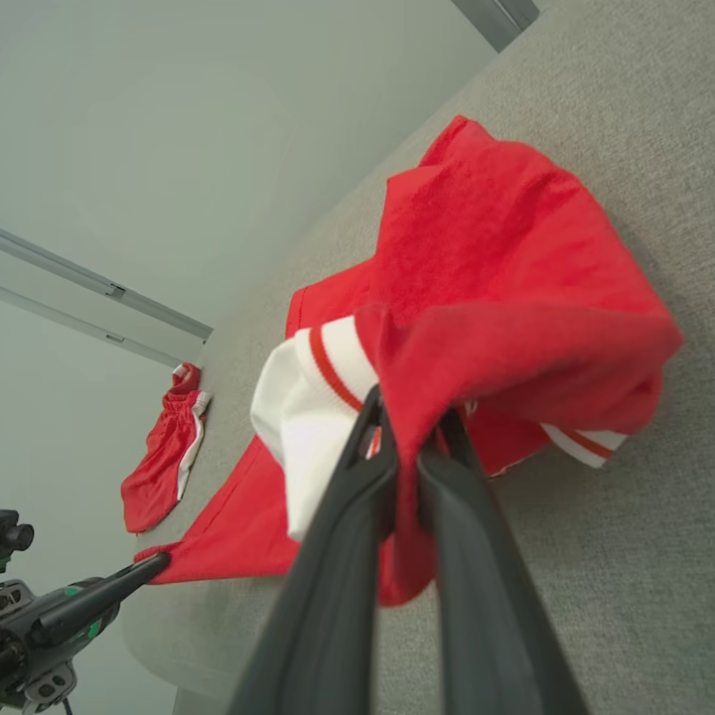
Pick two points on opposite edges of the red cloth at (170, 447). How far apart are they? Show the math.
True size ≈ 18.4 cm
Endpoints: (132, 532), (198, 388)
Apparent size = sqrt((198 - 132)^2 + (532 - 388)^2) = 158 px
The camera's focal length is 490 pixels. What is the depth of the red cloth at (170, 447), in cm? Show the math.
Depth = focal length * true size / apparent size = 490 * 18.4 / 158 = 57.1 cm
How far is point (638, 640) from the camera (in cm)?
16.7
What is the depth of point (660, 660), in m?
0.161
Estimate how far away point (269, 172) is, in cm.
78.6
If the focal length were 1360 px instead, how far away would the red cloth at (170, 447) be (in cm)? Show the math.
Depth = focal length * true size / apparent size = 1360 * 18.4 / 158 = 158.4 cm
